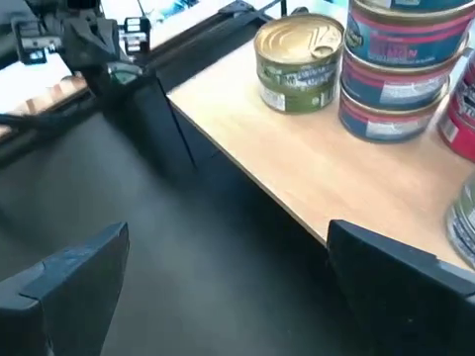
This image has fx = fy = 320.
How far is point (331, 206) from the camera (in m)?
0.27
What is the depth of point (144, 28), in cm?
48.3
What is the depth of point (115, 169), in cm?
57.6
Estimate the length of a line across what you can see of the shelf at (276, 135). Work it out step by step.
True size ≈ 31.4 cm
Edge pixels: (174, 89), (444, 211)
Size in the image = sqrt((444 - 174)^2 + (211 - 89)^2) = 296 px
